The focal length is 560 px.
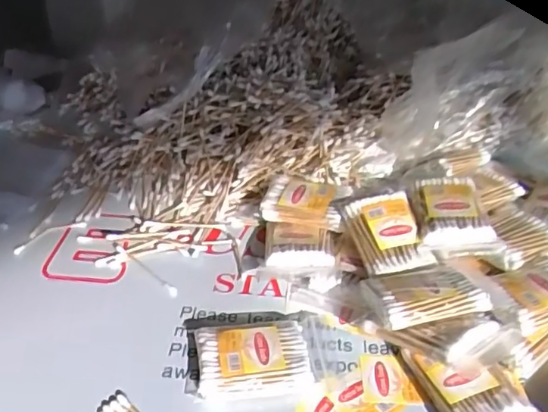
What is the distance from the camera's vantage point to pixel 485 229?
43.9 centimetres

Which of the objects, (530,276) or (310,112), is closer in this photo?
(530,276)

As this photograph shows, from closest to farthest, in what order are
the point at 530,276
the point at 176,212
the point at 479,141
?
the point at 530,276 → the point at 176,212 → the point at 479,141

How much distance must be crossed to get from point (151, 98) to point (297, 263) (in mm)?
315

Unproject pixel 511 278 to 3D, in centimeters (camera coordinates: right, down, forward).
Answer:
(18.1, 5.5, 42.3)

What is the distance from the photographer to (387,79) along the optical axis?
0.629 m

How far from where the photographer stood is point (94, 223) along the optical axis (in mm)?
519

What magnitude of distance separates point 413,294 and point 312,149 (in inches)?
8.15

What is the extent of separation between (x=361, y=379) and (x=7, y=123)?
1.674ft

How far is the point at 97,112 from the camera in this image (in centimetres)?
64.8

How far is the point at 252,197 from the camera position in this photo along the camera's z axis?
54.0 cm

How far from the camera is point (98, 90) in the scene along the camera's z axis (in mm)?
674

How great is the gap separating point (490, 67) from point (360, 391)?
361 millimetres

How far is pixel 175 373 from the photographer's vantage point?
15.27 inches

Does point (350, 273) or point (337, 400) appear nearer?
point (337, 400)

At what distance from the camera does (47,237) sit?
499 mm

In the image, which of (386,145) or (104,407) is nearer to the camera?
(104,407)

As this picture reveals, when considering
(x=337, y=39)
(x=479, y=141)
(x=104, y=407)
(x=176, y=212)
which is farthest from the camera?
(x=337, y=39)

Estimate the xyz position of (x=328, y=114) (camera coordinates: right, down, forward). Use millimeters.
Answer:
(57, -95, 579)

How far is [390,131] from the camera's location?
0.567 metres

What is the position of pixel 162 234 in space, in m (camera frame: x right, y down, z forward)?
(-0.099, 0.025, 0.495)

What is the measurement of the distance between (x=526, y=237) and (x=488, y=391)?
0.159m

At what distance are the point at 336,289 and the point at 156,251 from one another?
0.162 m
